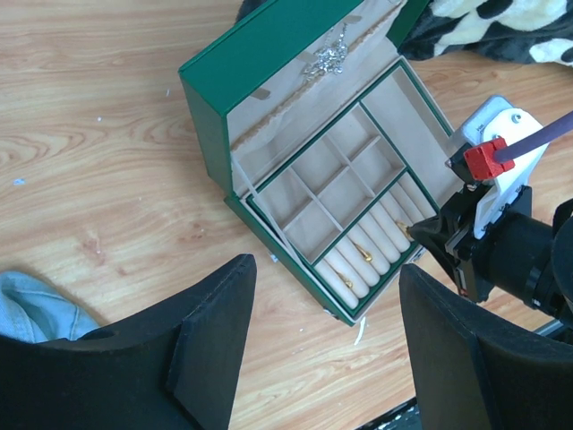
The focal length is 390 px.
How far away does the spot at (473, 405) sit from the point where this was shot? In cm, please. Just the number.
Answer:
6.8
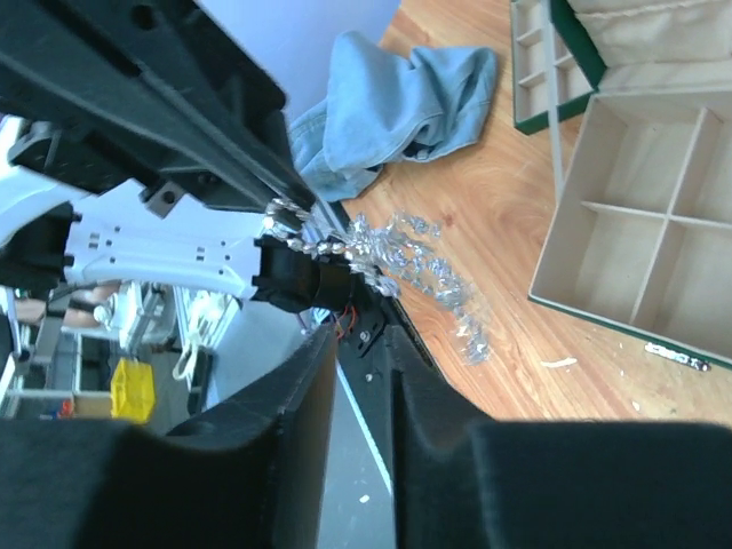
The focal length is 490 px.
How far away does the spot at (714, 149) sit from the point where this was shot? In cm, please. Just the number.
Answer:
34.5
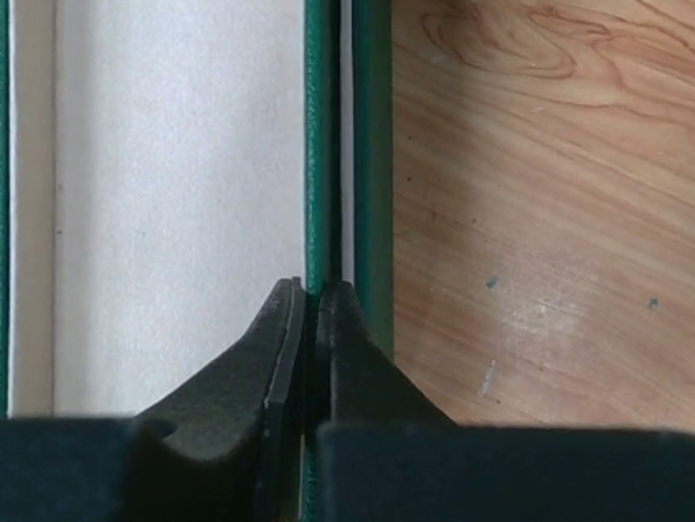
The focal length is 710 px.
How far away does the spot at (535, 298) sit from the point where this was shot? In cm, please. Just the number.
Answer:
21.0
